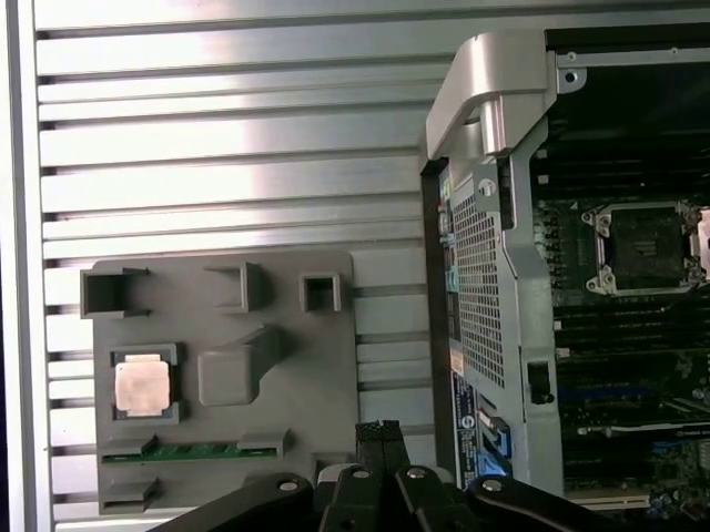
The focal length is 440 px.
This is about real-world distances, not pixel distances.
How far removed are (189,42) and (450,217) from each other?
0.274 meters

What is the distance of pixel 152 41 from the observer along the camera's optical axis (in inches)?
14.98

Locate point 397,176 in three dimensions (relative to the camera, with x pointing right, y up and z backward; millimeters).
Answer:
(38, 80, -378)

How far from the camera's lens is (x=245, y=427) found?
0.364 meters

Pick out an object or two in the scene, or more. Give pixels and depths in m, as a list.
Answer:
- tray [323, 378]: 0.366 m

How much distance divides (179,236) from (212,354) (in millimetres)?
180

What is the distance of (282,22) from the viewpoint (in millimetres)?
382

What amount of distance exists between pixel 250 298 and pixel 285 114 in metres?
0.163

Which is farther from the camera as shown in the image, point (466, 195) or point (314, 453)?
point (314, 453)

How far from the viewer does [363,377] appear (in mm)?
372

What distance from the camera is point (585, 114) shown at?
0.298 metres

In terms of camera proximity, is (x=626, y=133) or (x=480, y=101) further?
(x=626, y=133)

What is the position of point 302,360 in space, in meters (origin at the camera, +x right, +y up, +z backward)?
(-0.042, -0.075, -0.366)

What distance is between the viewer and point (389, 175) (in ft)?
1.240

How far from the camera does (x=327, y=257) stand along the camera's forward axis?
0.371 metres

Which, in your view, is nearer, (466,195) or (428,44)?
(466,195)

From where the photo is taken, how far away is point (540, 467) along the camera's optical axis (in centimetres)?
20.2

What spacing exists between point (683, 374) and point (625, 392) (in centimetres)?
5.8
